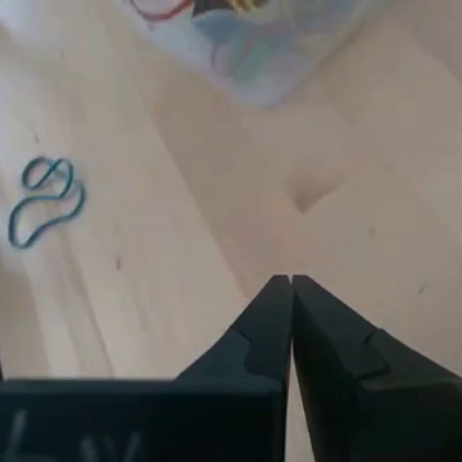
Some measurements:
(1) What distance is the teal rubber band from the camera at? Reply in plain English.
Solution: That's 12.0 inches.
